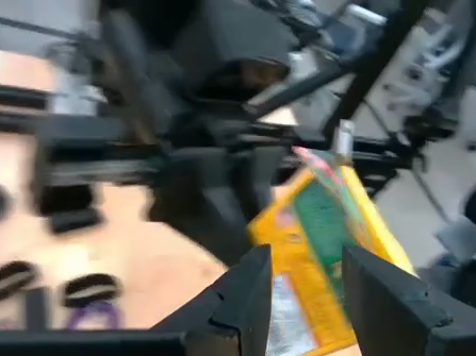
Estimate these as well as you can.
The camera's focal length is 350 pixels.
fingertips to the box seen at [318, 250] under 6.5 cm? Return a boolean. true
